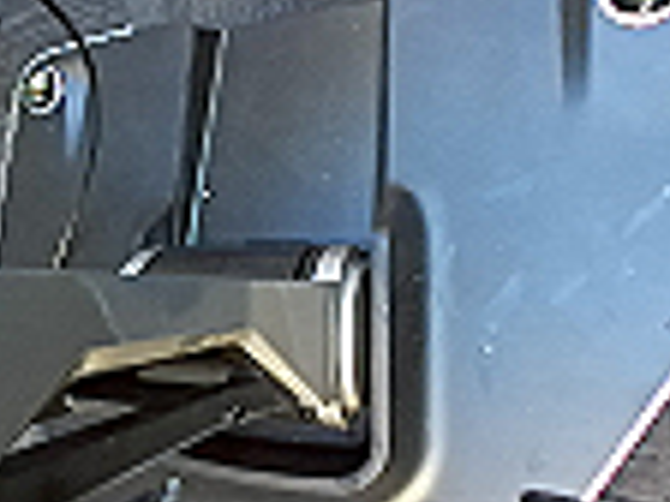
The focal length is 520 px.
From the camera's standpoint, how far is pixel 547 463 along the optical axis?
35.8 cm

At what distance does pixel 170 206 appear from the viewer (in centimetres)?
48.4

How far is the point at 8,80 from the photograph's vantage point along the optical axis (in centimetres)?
87.2

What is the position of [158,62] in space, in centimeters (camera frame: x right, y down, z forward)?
(-17.7, -19.0, 50.8)

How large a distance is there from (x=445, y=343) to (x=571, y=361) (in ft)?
0.260

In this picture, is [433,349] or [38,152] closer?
[433,349]

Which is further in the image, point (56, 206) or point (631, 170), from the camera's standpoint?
point (56, 206)

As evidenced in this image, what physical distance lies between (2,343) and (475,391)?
0.325m

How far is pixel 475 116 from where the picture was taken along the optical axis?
1.378ft

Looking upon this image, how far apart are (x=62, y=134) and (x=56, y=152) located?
0.065ft

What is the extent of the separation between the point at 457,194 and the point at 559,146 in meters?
0.075

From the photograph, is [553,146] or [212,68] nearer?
[553,146]

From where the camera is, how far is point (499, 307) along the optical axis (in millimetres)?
387

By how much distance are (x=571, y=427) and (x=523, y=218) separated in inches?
5.66

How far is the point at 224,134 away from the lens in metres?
0.505

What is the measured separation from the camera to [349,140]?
0.469 m

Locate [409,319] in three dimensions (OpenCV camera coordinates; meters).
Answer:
(0.054, 0.052, 0.400)

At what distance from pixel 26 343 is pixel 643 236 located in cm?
37.7

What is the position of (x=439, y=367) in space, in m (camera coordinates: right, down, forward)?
(0.074, 0.084, 0.388)

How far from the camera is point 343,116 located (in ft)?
1.562

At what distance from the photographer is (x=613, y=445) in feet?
1.154
